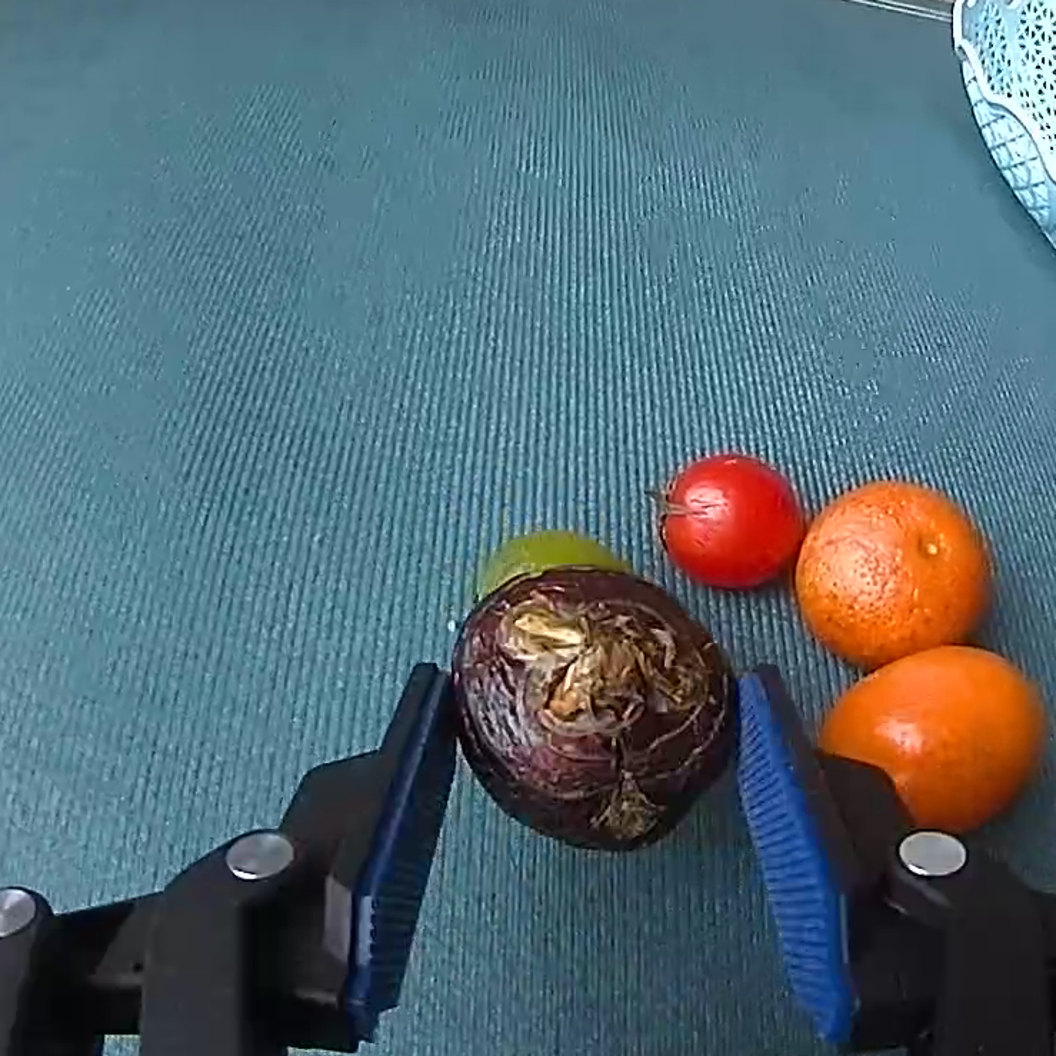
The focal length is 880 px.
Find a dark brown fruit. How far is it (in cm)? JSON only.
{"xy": [595, 698], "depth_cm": 11.0}
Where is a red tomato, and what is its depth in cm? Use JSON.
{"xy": [729, 510], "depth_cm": 17.0}
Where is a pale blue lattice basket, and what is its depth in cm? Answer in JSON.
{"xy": [1055, 79], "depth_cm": 33.8}
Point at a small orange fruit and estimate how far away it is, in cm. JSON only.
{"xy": [952, 723], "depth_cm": 13.5}
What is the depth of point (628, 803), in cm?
11.1
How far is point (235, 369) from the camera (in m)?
0.198
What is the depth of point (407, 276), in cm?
22.8
